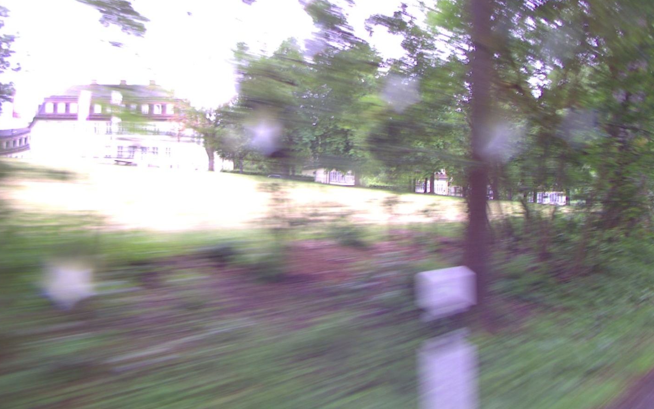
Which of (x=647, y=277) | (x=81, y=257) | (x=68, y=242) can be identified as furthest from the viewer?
(x=647, y=277)

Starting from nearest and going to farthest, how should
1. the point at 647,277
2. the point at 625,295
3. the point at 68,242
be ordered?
the point at 68,242 < the point at 625,295 < the point at 647,277

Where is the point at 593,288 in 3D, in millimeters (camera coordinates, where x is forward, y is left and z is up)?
(8572, -4879, -1482)

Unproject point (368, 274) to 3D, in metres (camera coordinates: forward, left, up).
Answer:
(7.20, -0.64, -1.06)

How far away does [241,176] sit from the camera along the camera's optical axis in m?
7.77

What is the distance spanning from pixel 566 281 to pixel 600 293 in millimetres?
556

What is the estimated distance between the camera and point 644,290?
908 centimetres

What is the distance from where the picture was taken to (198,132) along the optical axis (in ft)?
21.3

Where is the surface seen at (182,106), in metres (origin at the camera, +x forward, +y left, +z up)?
(6.37, 2.03, 1.31)

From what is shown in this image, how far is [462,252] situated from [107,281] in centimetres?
432

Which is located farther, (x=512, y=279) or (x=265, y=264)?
(x=512, y=279)

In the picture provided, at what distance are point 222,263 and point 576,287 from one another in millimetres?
5835

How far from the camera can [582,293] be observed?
8054 millimetres

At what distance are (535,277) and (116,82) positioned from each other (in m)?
6.91

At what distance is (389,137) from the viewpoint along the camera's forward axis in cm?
961

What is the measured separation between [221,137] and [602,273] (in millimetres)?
7947

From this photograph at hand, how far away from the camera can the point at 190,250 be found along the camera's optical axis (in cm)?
710

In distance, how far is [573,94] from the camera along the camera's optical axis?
1043 cm

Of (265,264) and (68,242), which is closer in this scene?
(68,242)

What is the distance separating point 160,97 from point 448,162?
18.0 feet

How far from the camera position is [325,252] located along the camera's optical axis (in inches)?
309

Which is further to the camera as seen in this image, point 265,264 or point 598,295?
point 598,295

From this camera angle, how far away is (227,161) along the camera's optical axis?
7.59m
